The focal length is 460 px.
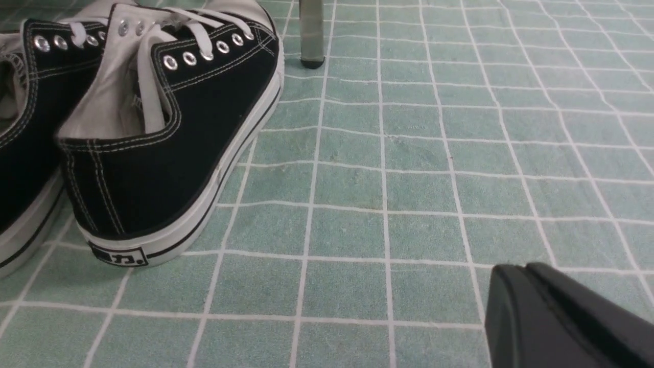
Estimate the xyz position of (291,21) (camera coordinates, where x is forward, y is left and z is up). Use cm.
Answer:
(48.4, 4.7, 17.8)

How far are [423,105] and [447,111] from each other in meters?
0.020

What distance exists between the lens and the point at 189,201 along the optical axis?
25.6 centimetres

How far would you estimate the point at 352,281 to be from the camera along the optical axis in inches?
9.99

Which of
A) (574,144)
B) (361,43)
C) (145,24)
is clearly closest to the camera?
(145,24)

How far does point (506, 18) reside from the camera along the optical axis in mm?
506

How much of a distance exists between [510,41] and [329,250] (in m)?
0.326

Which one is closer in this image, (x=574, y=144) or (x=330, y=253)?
(x=330, y=253)

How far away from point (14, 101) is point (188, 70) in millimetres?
99

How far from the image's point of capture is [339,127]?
354mm

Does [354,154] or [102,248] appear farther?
[354,154]

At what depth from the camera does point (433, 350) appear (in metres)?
0.227

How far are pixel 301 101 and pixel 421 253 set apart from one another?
0.171 metres

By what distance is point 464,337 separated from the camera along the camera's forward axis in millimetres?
232

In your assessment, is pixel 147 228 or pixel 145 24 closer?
pixel 147 228

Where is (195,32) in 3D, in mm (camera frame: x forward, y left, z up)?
(319, 97, 110)

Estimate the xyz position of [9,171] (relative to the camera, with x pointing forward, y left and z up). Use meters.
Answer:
(0.237, 0.167, 0.010)

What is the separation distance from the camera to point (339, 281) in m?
0.253

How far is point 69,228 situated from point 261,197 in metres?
0.113

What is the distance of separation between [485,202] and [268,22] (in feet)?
0.756

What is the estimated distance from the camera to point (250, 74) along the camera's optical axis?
0.339 m

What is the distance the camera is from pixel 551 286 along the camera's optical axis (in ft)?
0.315

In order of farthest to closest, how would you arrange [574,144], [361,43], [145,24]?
[361,43], [574,144], [145,24]
